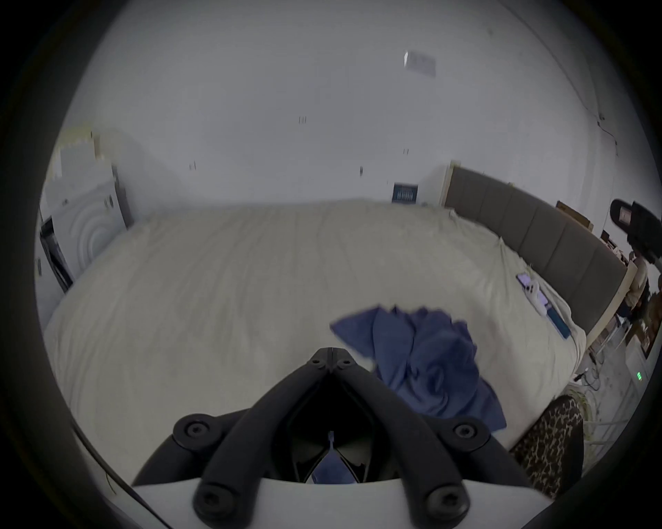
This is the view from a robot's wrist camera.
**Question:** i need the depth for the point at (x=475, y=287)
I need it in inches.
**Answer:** 19 inches.

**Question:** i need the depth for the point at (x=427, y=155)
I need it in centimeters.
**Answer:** 102 centimeters.

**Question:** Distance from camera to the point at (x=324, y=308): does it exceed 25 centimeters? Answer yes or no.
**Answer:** Yes.

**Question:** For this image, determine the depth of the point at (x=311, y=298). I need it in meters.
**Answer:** 0.42 meters.

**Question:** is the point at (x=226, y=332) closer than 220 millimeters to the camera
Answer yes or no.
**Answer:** No.

